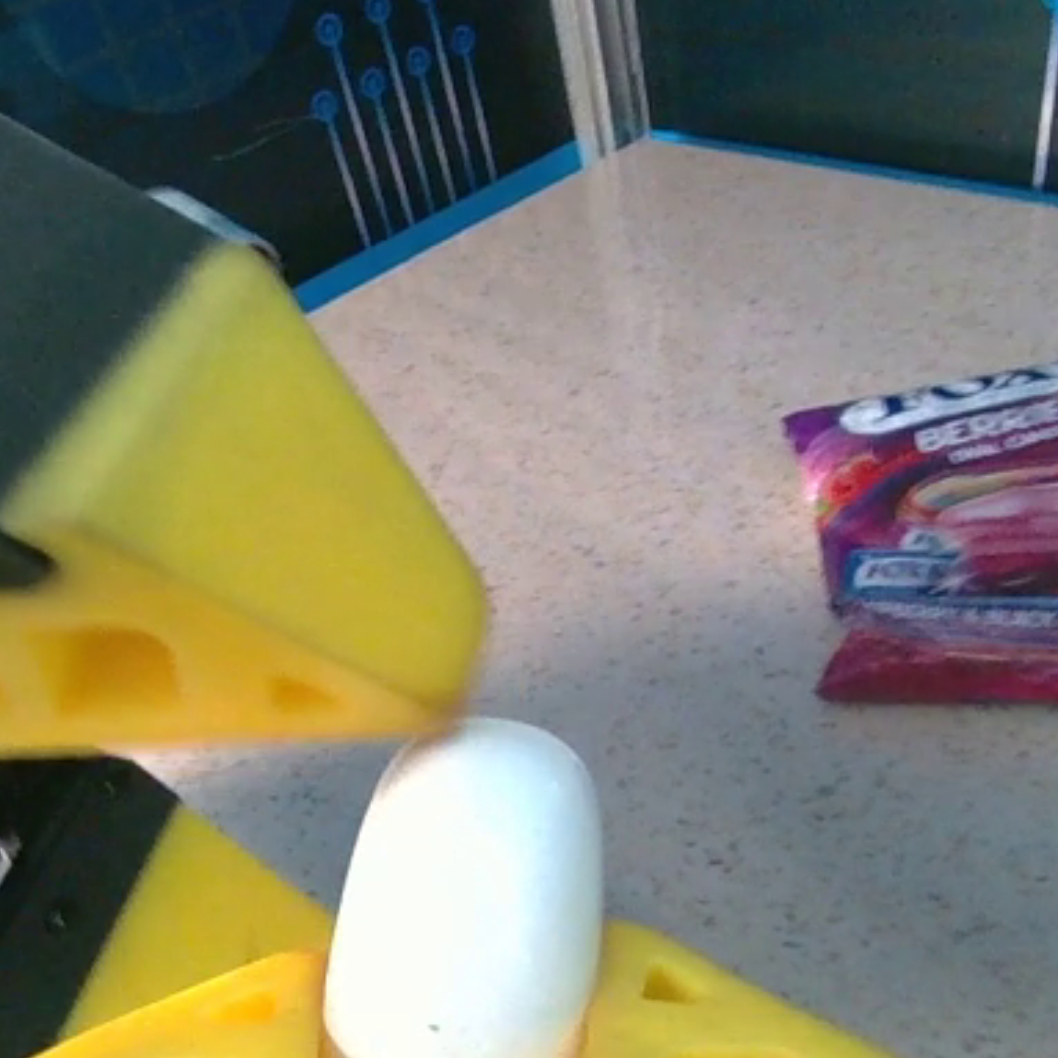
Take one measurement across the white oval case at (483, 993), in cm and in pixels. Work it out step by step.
Real span ≈ 1.9 cm
Opposite edges: (326, 975), (586, 1005)
Apparent span = √((586 - 326)² + (1005 - 975)²) = 262 px
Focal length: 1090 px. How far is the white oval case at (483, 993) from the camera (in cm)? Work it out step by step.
Depth = focal length · real span / apparent span = 1090 · 1.9 / 262 = 7.9 cm
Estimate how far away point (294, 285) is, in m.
0.728
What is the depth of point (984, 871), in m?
0.279
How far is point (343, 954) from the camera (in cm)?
7.9
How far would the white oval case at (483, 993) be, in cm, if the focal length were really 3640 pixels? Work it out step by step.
Depth = focal length · real span / apparent span = 3640 · 1.9 / 262 = 26.4 cm
